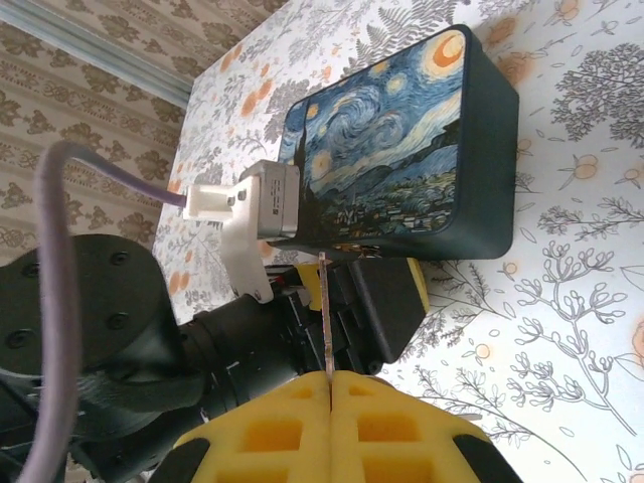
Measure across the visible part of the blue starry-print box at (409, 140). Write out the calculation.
Actual size ≈ 18.1 cm
Edges: (283, 135), (515, 145)
Size in pixels = √((515 − 283)² + (145 − 135)²) = 232 px
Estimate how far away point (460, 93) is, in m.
0.214
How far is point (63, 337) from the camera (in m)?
0.110
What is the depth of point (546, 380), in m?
0.215
